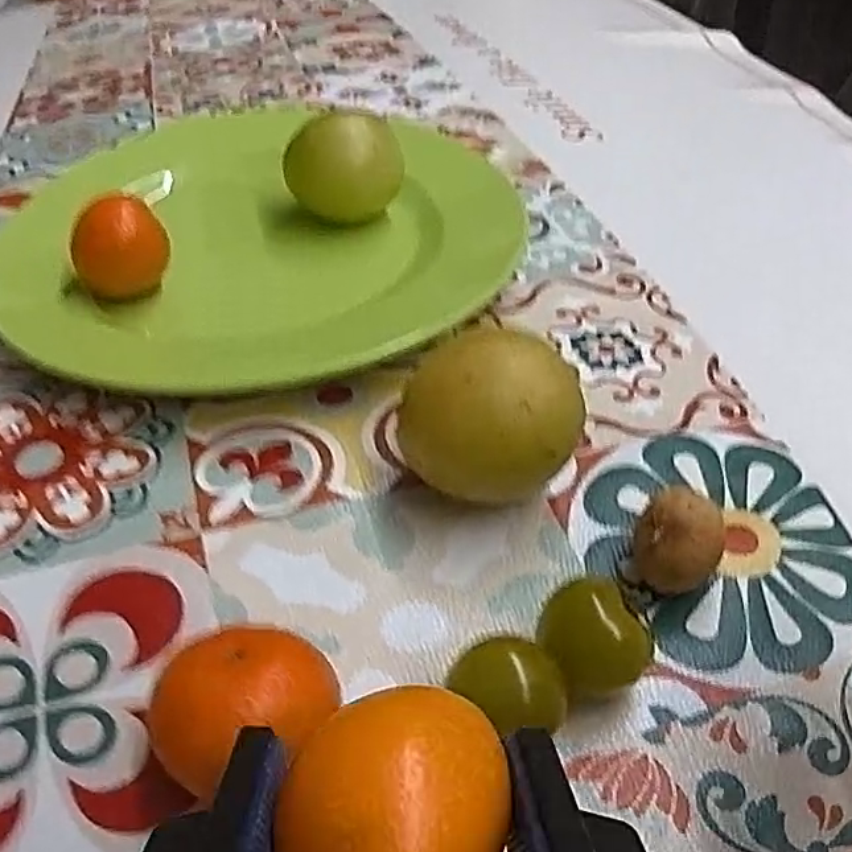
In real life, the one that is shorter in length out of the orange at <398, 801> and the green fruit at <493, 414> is the orange.
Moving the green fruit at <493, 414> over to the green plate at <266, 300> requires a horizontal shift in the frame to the left.
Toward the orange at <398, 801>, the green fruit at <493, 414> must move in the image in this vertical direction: down.
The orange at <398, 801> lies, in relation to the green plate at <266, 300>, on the right side of it in the image.
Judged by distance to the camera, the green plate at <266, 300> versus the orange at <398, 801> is farther.
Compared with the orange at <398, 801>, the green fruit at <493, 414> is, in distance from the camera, farther.
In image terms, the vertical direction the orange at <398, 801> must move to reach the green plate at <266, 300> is up.
